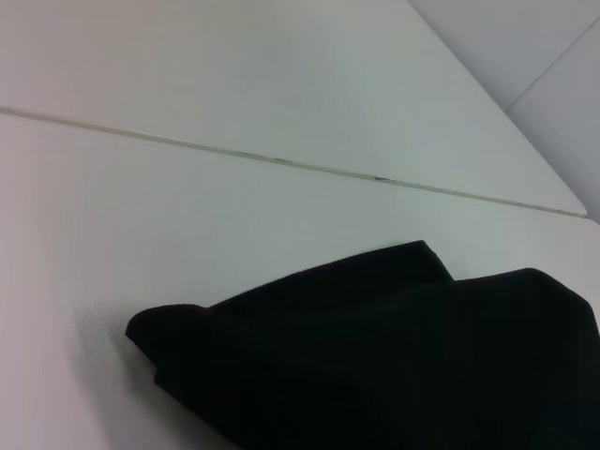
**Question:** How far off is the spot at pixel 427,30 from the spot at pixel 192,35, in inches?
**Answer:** 24 inches.

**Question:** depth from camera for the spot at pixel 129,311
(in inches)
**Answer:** 9 inches.

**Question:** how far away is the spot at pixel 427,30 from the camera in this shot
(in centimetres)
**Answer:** 93 centimetres.

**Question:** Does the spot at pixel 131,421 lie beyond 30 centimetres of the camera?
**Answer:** Nope.

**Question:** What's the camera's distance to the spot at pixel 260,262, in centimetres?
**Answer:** 30 centimetres.

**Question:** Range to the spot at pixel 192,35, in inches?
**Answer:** 17 inches.

